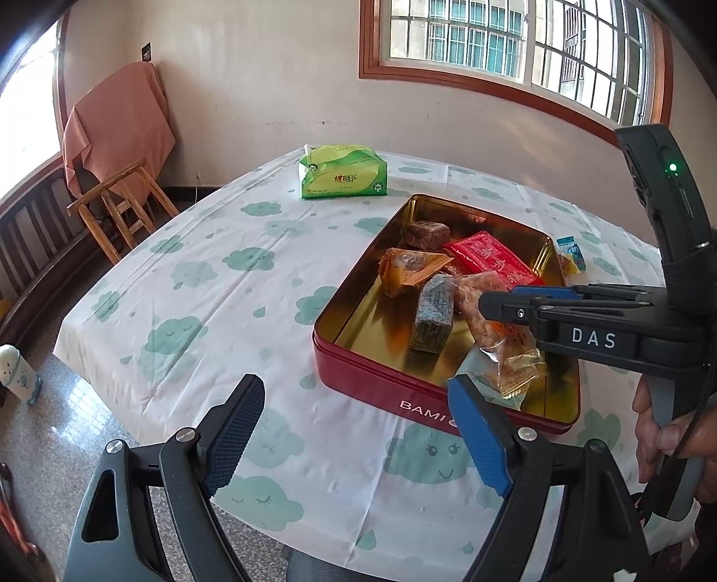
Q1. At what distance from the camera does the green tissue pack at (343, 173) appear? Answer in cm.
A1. 37.9 centimetres

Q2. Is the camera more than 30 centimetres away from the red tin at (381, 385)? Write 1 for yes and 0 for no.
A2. 0

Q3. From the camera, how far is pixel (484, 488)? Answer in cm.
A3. 13.4 centimetres

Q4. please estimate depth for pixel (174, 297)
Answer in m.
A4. 0.248 metres

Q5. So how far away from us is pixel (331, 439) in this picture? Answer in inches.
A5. 6.3 inches

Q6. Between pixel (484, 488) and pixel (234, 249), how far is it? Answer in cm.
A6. 34.2 centimetres

